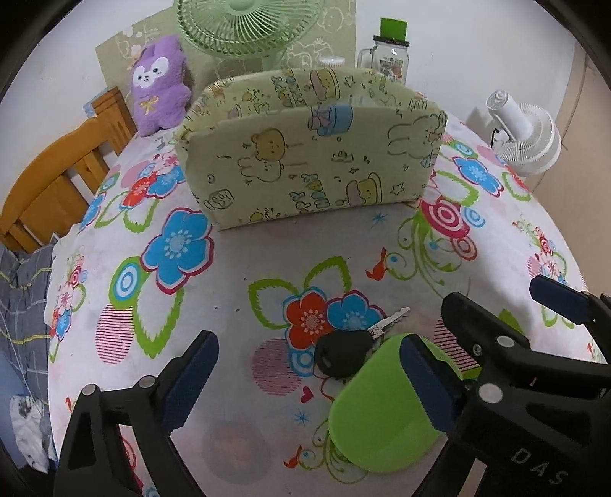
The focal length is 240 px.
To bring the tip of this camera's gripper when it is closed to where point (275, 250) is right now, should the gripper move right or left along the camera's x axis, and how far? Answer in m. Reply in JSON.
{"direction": "left", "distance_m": 0.026}

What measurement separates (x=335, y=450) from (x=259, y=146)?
0.193 m

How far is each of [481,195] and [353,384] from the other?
257mm

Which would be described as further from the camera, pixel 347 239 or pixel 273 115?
pixel 347 239

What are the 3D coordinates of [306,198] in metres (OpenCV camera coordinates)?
(-0.002, -0.054, 0.180)

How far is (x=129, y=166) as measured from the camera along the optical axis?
29.3 cm

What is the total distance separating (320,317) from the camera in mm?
157

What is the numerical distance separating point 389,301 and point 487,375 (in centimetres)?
11.2

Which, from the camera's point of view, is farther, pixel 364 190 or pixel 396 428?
pixel 364 190

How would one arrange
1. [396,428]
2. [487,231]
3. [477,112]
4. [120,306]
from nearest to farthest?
1. [396,428]
2. [120,306]
3. [487,231]
4. [477,112]

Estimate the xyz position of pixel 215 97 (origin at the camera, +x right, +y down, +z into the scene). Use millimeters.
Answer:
(-100, -183, 190)

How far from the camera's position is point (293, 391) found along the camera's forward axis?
5.23 inches

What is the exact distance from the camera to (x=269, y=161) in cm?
14.1

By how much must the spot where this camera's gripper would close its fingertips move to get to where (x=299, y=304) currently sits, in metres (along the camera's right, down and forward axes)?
(-0.006, -0.009, 0.032)

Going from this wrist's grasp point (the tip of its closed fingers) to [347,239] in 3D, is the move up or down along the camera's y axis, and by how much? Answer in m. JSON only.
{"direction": "up", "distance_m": 0.057}

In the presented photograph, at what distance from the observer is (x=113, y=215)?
23.0 centimetres

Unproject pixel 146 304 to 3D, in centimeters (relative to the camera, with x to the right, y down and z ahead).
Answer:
(-13.9, 3.2, 16.5)

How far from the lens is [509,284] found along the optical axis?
16.0cm

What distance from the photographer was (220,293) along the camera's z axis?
0.169 meters

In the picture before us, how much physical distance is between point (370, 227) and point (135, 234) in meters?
0.245

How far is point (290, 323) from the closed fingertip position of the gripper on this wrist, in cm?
2.8

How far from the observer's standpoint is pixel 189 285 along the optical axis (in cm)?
17.3

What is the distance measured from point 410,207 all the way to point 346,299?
11.6cm

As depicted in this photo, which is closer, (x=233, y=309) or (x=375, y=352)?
(x=375, y=352)

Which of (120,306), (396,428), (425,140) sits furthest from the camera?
(120,306)

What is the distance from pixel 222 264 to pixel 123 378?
13.3cm

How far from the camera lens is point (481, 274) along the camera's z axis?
0.167m
